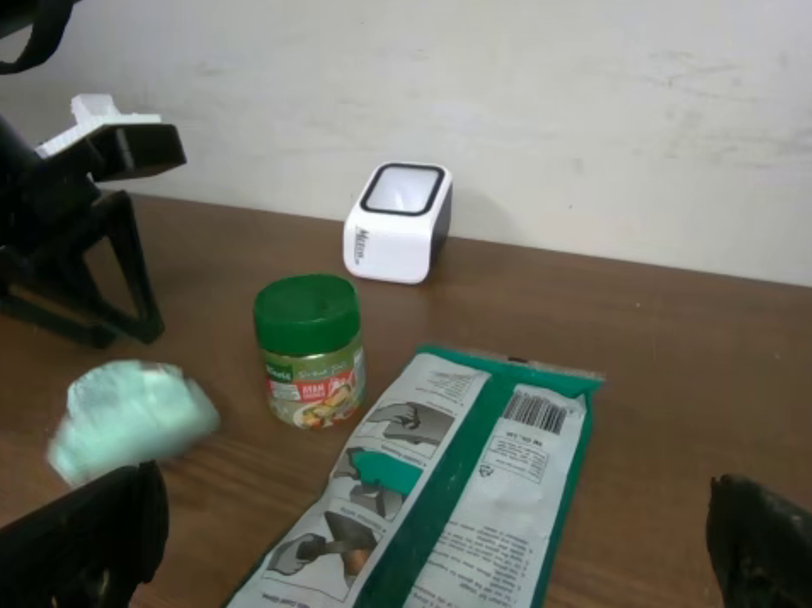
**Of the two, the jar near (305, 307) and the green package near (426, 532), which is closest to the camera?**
The green package

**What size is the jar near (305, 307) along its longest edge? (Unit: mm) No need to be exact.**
~98 mm

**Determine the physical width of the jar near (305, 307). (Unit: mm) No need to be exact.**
~61 mm

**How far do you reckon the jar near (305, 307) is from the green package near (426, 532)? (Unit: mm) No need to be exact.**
~148 mm

